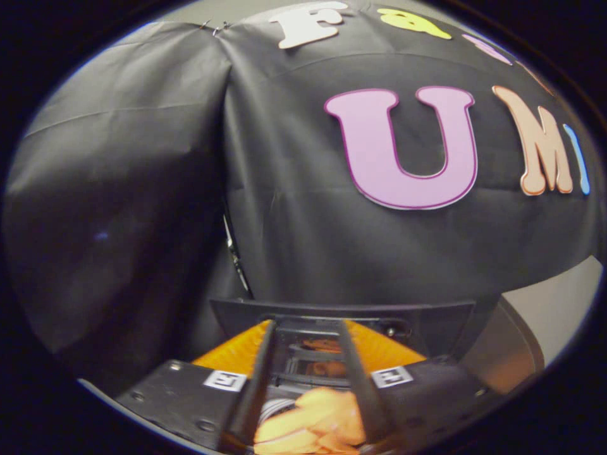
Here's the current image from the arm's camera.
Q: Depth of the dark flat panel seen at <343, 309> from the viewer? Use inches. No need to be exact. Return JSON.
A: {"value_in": 8}
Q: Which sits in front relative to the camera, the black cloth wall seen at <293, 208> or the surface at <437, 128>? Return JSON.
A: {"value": "surface at <437, 128>"}
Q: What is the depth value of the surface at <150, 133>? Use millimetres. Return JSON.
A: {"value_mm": 212}
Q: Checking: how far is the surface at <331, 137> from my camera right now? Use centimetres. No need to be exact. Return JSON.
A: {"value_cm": 40}
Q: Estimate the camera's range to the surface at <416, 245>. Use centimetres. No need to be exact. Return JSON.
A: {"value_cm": 39}
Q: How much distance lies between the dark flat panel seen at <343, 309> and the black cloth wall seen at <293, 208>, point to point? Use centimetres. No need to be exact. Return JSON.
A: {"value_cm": 30}
